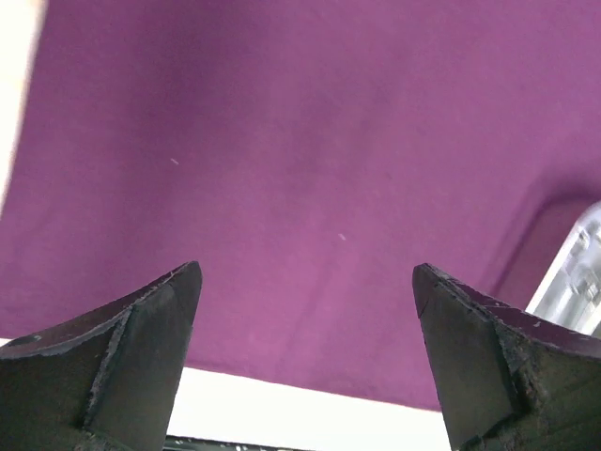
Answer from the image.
Tell me the distance between point <375, 206> and point <4, 261>. Answer in cm.
About 26.0 centimeters
How far from the camera would you say point <4, 261> is in cm?
About 24.0 centimeters
Find which of point <340, 371> and point <513, 74> lies farther from the camera.
Point <340, 371>
